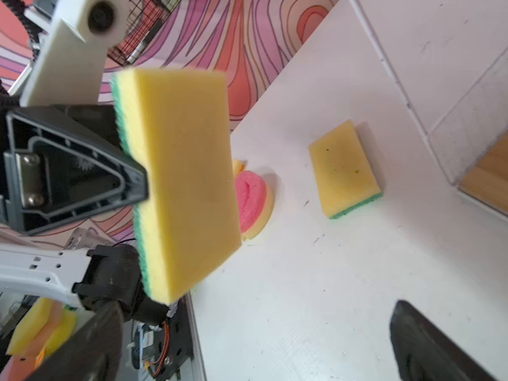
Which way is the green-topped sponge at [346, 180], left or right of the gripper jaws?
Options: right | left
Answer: right
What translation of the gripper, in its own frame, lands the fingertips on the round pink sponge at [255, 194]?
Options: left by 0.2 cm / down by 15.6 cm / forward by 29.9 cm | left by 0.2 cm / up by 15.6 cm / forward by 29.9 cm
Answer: left by 0.2 cm / down by 15.6 cm / forward by 29.9 cm
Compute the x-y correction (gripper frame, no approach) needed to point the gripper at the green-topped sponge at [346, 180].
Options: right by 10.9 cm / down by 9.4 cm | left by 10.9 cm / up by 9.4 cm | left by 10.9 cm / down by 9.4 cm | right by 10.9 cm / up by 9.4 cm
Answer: right by 10.9 cm / down by 9.4 cm
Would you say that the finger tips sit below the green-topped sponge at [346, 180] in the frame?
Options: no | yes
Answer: yes
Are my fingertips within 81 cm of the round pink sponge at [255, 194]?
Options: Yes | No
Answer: Yes
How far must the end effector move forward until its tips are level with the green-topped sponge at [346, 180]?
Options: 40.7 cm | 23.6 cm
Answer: 23.6 cm
